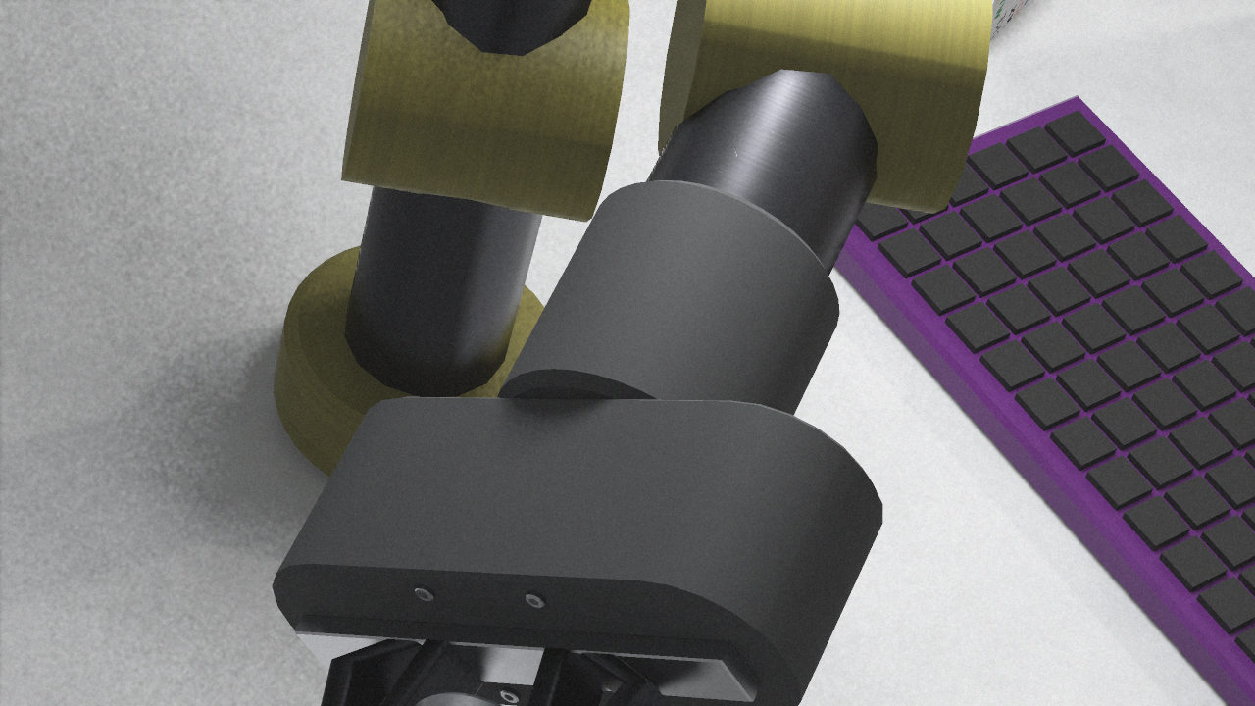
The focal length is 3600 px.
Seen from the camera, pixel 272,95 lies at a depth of 1.26 metres.
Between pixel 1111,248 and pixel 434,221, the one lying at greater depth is pixel 1111,248.
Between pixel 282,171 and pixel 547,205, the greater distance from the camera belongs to pixel 282,171.
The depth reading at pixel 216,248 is 1.21 metres.
